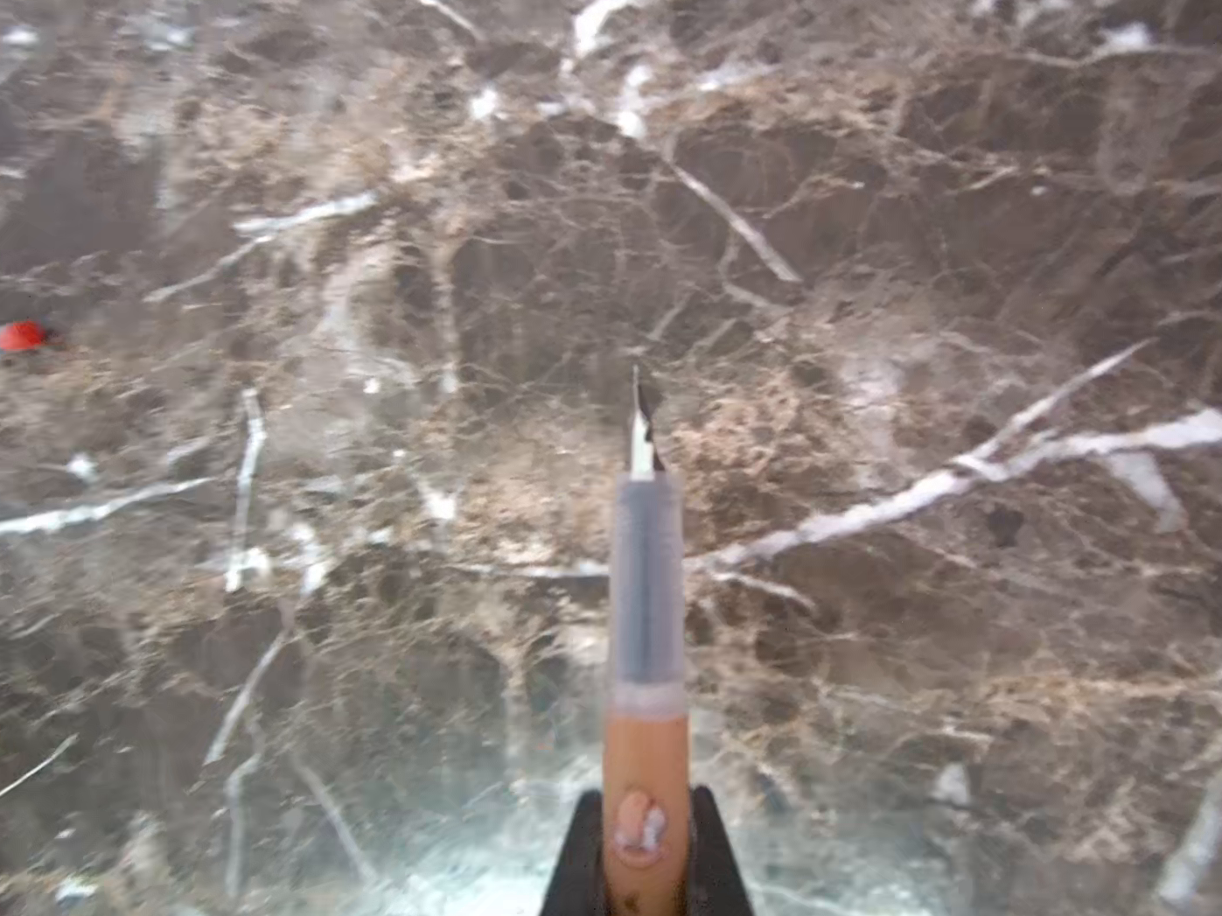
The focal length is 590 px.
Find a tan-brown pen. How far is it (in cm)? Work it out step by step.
Pixel: (645, 735)
Edges: (608, 667), (684, 667)
Size in the image = 684 - 608 = 76 px
Actual size ≈ 1.0 cm
Distance = focal length × actual size / size in the image = 590 × 1.0 / 76 = 7.8 cm
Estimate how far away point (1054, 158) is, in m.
0.138
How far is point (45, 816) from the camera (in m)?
0.180
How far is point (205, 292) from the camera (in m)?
0.181
